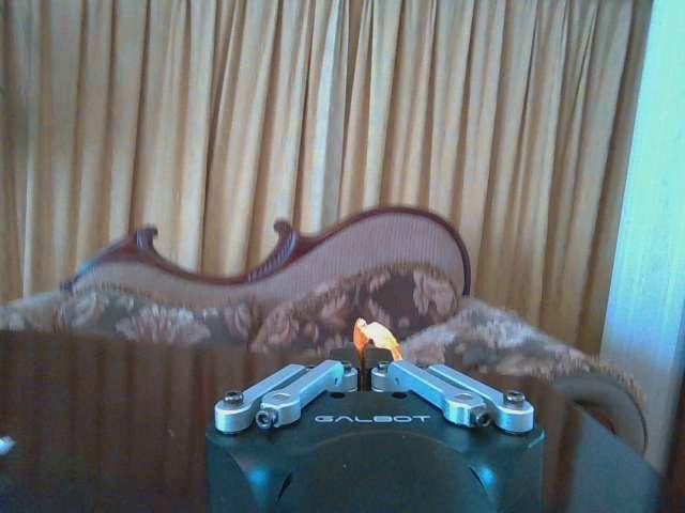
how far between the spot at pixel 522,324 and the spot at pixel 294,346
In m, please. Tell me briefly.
Estimated: 0.76 meters.
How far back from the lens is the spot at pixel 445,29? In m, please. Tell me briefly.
2.24 meters.
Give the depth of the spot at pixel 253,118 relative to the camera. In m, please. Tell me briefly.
Somewhere near 2.23 meters.
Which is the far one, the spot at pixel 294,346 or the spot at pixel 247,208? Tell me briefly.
Probably the spot at pixel 247,208.
